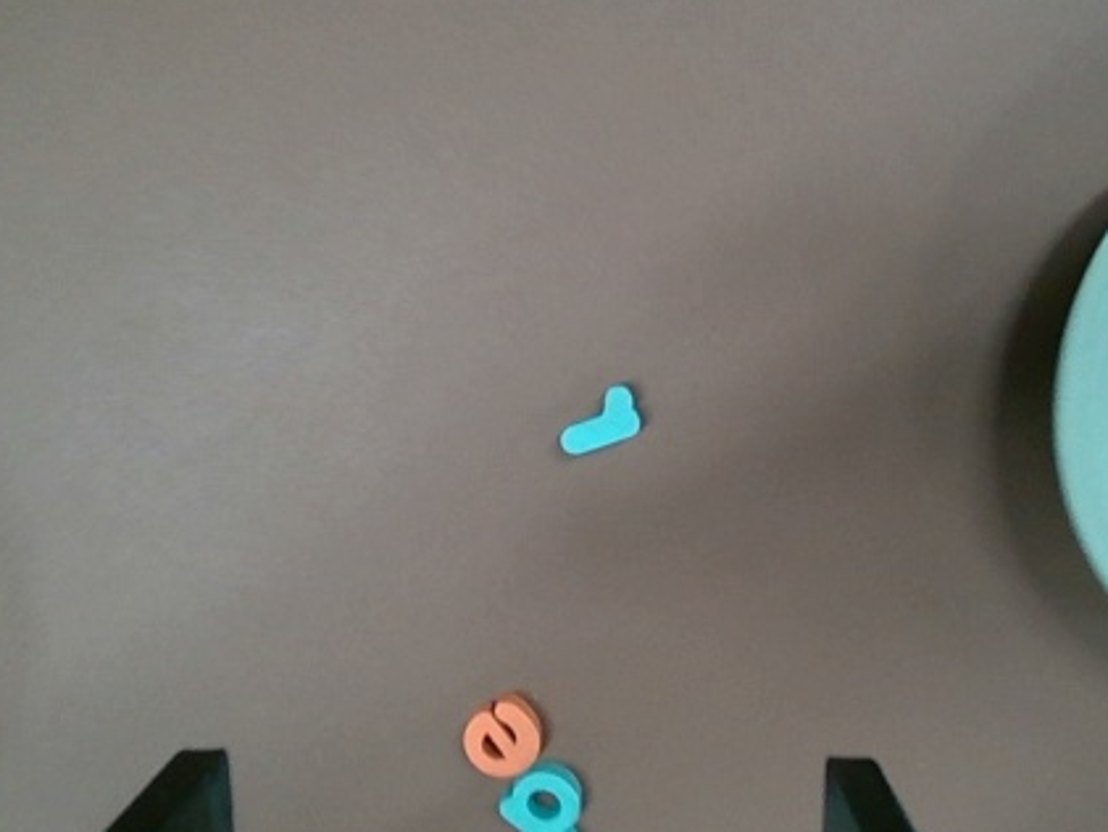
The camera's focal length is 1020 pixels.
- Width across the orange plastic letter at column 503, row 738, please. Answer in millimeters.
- roughly 26 mm
